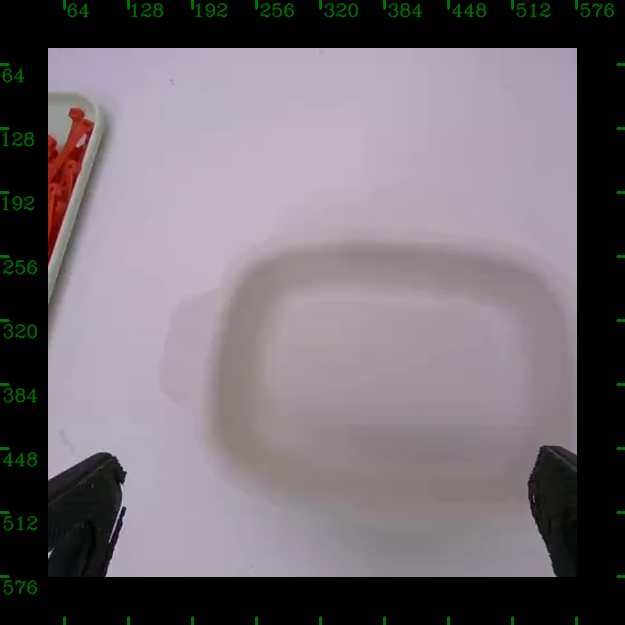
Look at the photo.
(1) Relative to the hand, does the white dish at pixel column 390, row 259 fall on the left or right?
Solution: Right.
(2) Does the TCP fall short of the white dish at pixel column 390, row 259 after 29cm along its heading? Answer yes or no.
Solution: No.
